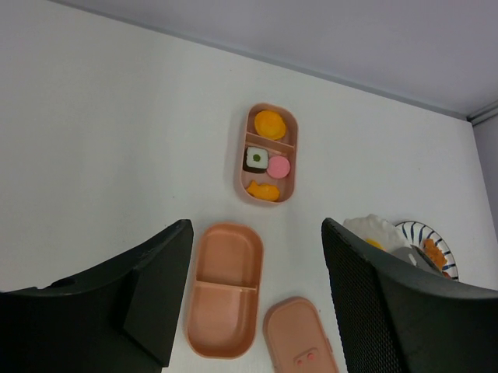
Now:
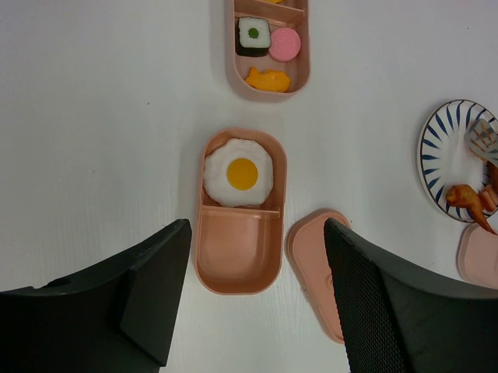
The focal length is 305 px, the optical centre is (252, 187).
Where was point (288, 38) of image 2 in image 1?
[281, 163]
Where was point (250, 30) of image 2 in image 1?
[254, 155]
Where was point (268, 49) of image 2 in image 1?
[265, 169]
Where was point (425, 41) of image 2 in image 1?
[385, 174]
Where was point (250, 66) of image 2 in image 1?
[251, 179]
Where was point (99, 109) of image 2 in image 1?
[138, 196]
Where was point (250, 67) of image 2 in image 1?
[251, 180]
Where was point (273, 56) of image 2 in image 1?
[269, 174]
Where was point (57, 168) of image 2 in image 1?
[98, 235]
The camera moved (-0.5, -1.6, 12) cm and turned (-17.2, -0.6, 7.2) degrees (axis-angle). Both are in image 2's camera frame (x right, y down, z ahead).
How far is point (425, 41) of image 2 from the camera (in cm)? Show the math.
Match in image 1: (385, 174)
Lens distortion: small
Corrected for the turn = (385, 174) rotated by (17.2, 0.6, -7.2) degrees = (389, 59)
Parallax in x = 389 - 425 = -36 px
Pixels from centre = 389 - 252 = 137 px
Depth = (focal length * move right - pixels from centre * move ahead) / parallax = (305 * (-0.5) - 137 * 12) / (-36) = (-152.5 - 1644) / (-36) = -1796.5 / (-36) = 49.9 cm
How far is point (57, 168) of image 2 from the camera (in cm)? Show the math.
Match in image 1: (98, 235)
Lens distortion: small
Corrected for the turn = (98, 235) rotated by (17.2, 0.6, -7.2) degrees = (105, 162)
Parallax in x = 105 - 57 = 48 px
Pixels from centre = 105 - 252 = -147 px
Depth = (focal length * move right - pixels from centre * move ahead) / parallax = (305 * (-0.5) - (-147) * 12) / 48 = (-152.5 - (-1764)) / 48 = 1611.5 / 48 = 33.6 cm
